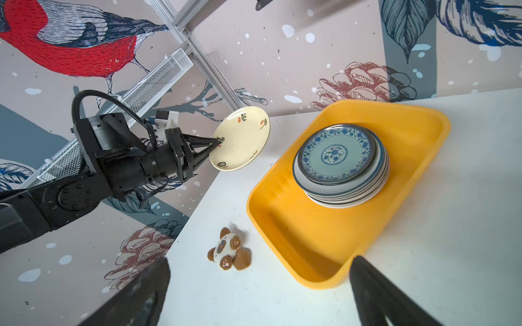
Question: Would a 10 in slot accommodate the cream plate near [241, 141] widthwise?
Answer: yes

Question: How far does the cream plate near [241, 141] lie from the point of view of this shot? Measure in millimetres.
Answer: 398 mm

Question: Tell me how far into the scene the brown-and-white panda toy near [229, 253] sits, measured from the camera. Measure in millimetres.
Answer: 416 mm

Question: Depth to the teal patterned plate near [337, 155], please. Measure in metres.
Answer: 0.385 m

